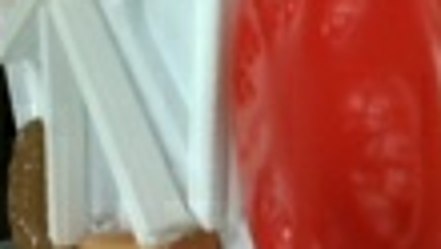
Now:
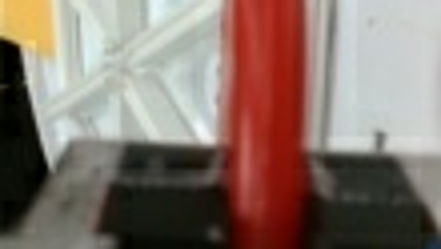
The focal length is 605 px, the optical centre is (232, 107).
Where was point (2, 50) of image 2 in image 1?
hidden
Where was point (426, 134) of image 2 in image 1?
hidden
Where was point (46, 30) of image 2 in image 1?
out of view
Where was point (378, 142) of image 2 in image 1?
hidden
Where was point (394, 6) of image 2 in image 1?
out of view
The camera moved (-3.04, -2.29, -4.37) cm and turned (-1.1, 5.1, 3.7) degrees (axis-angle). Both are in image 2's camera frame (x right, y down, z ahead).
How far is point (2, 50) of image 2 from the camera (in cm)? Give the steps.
In image 1: hidden, so can't triangulate
Depth ~ 58.4 cm
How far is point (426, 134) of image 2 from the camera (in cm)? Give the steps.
In image 1: hidden, so can't triangulate
Depth ~ 13.0 cm
